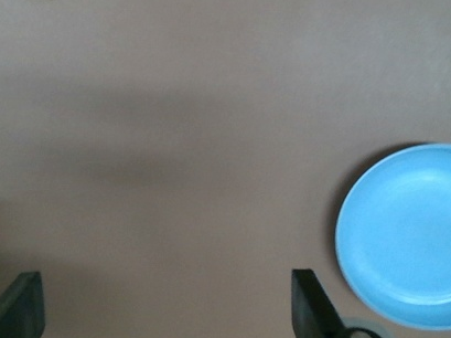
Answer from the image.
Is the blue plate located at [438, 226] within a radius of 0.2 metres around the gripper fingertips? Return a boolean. false
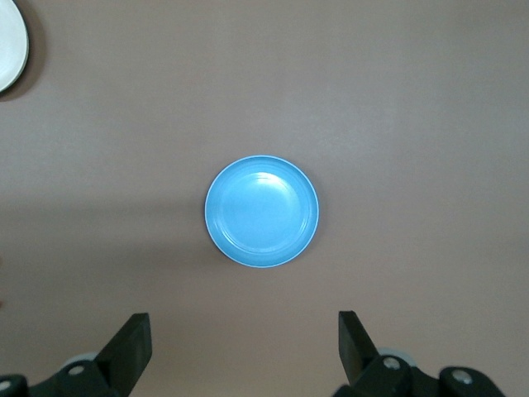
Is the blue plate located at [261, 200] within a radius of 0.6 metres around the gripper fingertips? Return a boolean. true
